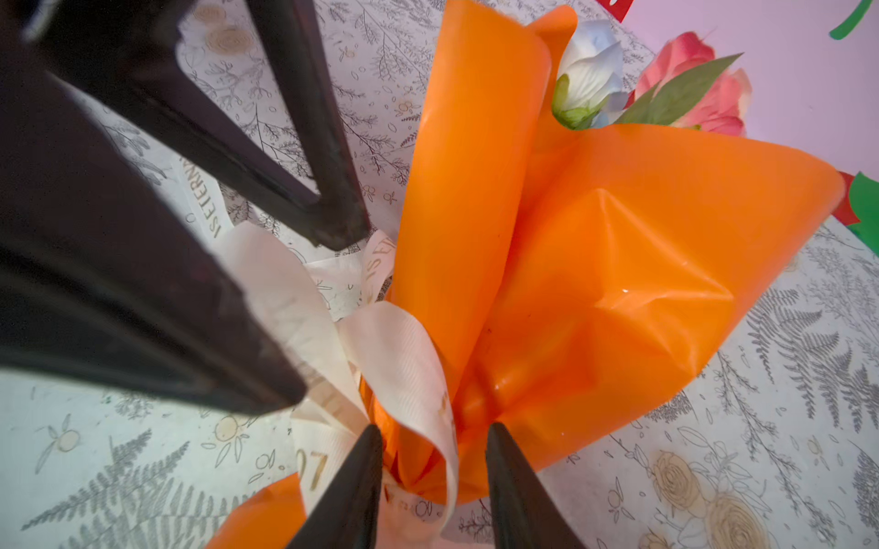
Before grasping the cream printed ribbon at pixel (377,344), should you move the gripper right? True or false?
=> False
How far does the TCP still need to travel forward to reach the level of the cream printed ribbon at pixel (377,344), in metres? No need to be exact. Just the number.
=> 0.01
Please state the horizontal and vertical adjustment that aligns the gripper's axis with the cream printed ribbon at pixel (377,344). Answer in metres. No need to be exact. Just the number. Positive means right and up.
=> [-0.02, 0.03]
